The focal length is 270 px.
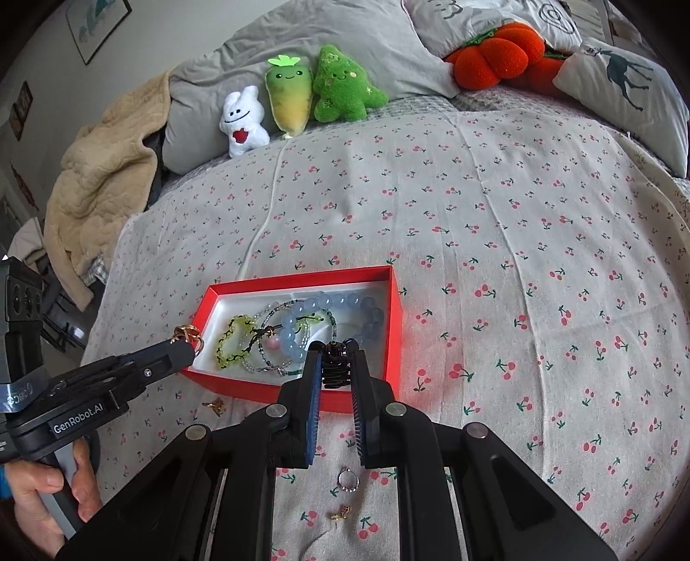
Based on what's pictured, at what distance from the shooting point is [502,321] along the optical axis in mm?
182

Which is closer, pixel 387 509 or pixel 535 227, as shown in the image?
pixel 387 509

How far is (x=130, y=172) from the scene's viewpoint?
25.42 inches

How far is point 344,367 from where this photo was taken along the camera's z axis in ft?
0.399

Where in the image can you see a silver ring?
(347,479)

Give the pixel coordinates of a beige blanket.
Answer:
(95,173)

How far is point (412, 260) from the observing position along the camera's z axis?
0.242 meters

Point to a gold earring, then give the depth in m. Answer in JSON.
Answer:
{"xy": [342, 512], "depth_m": 0.139}

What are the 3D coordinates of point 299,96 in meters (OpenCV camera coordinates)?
(-0.087, -0.445, 0.480)

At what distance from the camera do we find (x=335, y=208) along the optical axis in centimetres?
32.8

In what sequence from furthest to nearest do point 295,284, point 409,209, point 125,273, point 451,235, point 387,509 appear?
1. point 125,273
2. point 409,209
3. point 451,235
4. point 295,284
5. point 387,509

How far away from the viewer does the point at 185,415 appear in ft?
0.718

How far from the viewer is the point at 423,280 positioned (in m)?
0.230

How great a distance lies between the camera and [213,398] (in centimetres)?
22.7

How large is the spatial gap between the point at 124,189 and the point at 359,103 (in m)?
0.823

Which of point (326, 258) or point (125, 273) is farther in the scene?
point (125, 273)

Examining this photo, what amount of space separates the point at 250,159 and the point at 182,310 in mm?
313

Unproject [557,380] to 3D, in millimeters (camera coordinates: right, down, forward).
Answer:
(160, 64, 136)

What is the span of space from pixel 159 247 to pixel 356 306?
50.2 cm

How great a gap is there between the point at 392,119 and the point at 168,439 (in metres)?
0.555
